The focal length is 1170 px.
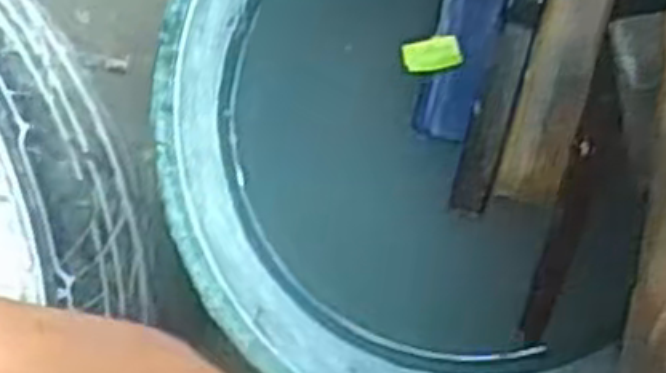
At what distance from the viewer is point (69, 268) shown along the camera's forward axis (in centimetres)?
58.9

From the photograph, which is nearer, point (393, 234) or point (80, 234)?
point (80, 234)

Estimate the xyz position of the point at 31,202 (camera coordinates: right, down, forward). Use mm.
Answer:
(-149, 8, 580)

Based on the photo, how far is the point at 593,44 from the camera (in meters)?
0.659

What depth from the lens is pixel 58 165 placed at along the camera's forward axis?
1.983ft

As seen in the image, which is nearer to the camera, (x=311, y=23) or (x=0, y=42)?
(x=0, y=42)

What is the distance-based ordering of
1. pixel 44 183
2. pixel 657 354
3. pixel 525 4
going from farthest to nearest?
pixel 525 4 → pixel 44 183 → pixel 657 354

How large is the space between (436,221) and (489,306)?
0.057m

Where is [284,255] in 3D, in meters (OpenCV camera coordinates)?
(-0.028, 0.039, 0.667)

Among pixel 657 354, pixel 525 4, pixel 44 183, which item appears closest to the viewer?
pixel 657 354

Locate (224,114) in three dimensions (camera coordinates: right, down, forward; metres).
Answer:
(-0.061, -0.041, 0.658)

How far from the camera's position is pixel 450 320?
66.6cm

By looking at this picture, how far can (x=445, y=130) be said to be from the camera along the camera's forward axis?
0.667 metres

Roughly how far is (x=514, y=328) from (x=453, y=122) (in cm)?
12.2

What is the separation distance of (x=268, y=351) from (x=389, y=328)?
17.2 centimetres

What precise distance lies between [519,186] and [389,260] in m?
0.085

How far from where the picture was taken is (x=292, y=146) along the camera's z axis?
67.6 cm

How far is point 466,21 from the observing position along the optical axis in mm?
658

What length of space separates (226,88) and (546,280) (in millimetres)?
212

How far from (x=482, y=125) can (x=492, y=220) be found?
0.178 ft

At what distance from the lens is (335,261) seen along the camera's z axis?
0.673 metres

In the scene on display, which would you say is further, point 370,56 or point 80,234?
point 370,56

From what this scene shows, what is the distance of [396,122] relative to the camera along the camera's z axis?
0.670 metres
